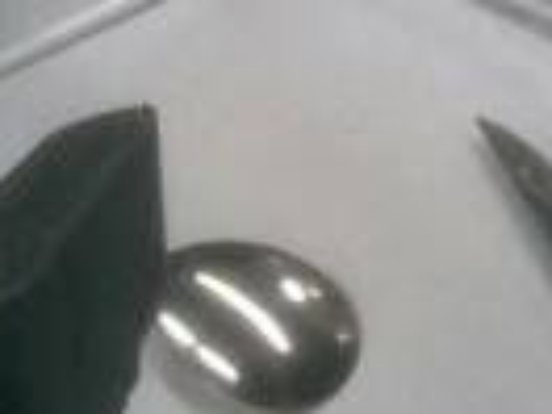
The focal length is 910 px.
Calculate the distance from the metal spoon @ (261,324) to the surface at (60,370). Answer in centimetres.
~14.6 centimeters.
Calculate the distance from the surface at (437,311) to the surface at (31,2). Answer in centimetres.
~19.9 centimeters.
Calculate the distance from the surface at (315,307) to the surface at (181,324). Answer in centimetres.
~3.2 centimeters.
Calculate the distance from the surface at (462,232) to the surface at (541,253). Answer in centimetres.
~2.0 centimeters.
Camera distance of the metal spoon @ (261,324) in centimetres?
~21.7 centimeters.
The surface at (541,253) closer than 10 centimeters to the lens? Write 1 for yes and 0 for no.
0
